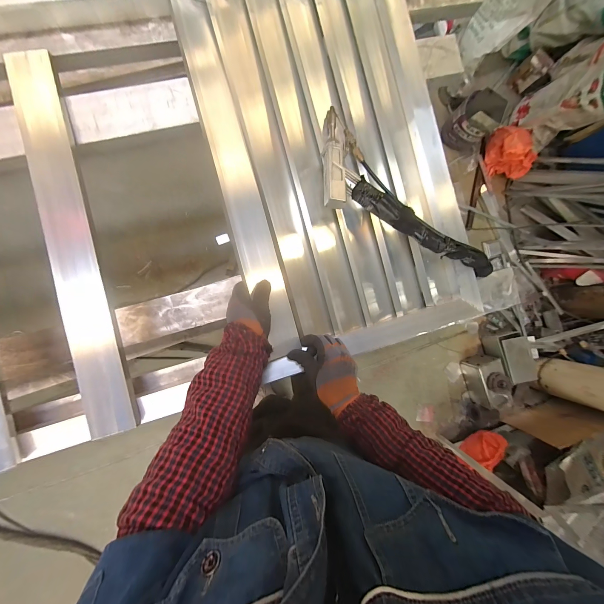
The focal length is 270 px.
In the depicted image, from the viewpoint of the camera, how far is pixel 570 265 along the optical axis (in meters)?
1.396

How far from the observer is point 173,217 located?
1311mm

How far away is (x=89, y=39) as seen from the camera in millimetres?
544

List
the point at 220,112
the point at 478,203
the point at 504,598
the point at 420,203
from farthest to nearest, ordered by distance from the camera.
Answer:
1. the point at 478,203
2. the point at 420,203
3. the point at 220,112
4. the point at 504,598

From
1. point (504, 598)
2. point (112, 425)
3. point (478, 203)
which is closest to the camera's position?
point (504, 598)

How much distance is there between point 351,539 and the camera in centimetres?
22.0

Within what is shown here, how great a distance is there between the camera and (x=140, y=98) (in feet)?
1.845

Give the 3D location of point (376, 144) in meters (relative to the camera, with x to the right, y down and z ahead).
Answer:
(0.173, -0.368, 0.625)

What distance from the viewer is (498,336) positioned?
142.1cm

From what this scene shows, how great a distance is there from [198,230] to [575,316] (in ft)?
6.980

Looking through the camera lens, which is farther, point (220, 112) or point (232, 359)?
point (220, 112)

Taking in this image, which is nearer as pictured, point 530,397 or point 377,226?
point 377,226

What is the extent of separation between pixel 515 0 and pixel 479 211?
946 millimetres

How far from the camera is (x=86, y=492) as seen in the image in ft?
4.004

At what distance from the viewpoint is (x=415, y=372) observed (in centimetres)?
147.5

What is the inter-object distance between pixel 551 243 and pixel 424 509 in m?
1.832

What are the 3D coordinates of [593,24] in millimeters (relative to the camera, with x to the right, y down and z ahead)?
(1342, -1281, 1233)

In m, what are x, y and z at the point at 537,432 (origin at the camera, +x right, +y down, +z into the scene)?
(1.186, 0.659, 1.348)

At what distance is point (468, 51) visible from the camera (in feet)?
4.619

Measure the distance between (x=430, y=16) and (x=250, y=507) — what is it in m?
1.113

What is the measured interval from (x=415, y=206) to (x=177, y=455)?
68.1 cm

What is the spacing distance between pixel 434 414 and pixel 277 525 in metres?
1.564
